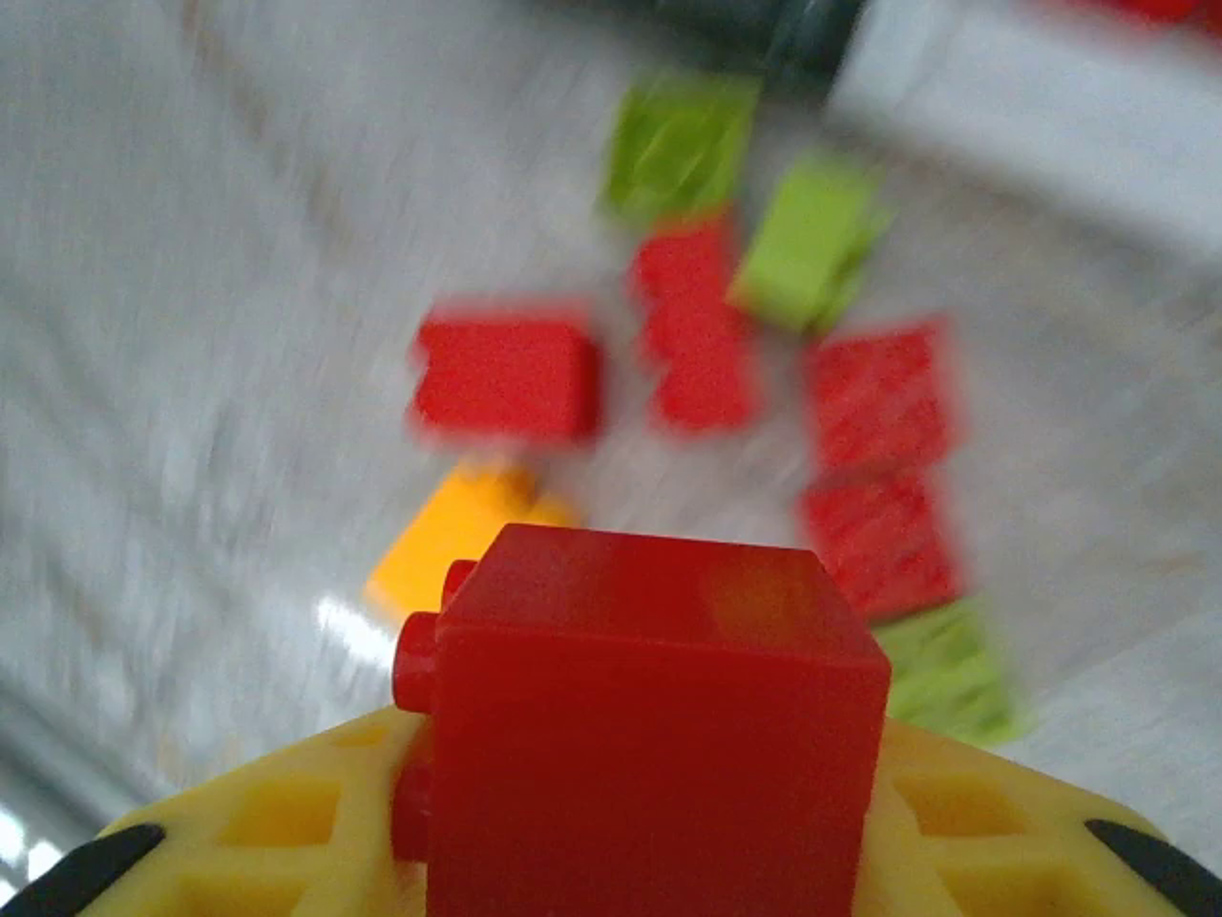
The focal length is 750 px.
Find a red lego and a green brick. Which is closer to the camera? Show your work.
Red lego: pixel (655, 707), depth ≈ 5.6 cm
Green brick: pixel (680, 138), depth ≈ 18.2 cm
Comparison: 5.6 < 18.2
Closer to the camera: red lego
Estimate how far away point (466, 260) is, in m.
0.212
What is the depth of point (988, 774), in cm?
6.9
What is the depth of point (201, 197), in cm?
22.7
